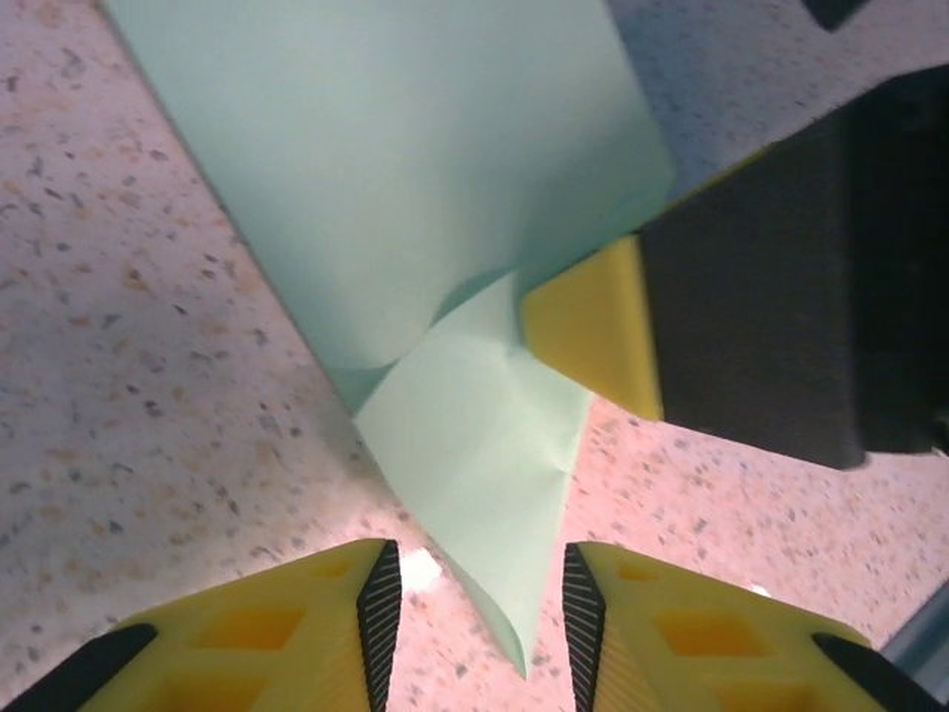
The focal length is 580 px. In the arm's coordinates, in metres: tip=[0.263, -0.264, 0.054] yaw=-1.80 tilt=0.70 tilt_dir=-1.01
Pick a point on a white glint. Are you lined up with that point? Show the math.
White glint: pixel (420, 570)
Where the gripper would land if lowered straight down: (381, 504)
Error right in the image ≈ 0.010 m
Error up in the image ≈ -0.017 m
Image right, in the arm's axes = (cos(yaw), sin(yaw)) = (cos(-1.80), sin(-1.80)) = (-0.227, -0.974)
Image up, in the arm's axes = (-sin(yaw), cos(yaw)) = (0.974, -0.227)
Move = error right × image right + error up × image up = 0.010 × (-0.227, -0.974) + (-0.017) × (0.974, -0.227) = (-0.019, -0.006) m
Target = tip + move = (0.263, -0.264) + (-0.019, -0.006) = (0.244, -0.270) m
Distance to move = √((-0.019)² + (-0.006)²) = 0.01992 m
Lined up (within 0.02 m)? 0.01992 < 0.02, so yes
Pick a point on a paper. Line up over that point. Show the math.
Paper: pixel (404, 155)
Where the gripper would land if lowered straight down: (381, 504)
Error right in the image ≈ 0.005 m
Error up in the image ≈ 0.081 m
Image right, in the arm's axes = (cos(yaw), sin(yaw)) = (cos(-1.80), sin(-1.80)) = (-0.227, -0.974)
Image up, in the arm's axes = (-sin(yaw), cos(yaw)) = (0.974, -0.227)
Move = error right × image right + error up × image up = 0.005 × (-0.227, -0.974) + 0.081 × (0.974, -0.227) = (0.078, -0.023) m
Target = tip + move = (0.263, -0.264) + (0.078, -0.023) = (0.341, -0.287) m
Distance to move = √(0.078² + (-0.023)²) = 0.081 m
Already lined up (within 0.02 m)? 0.081 ≥ 0.02, so no
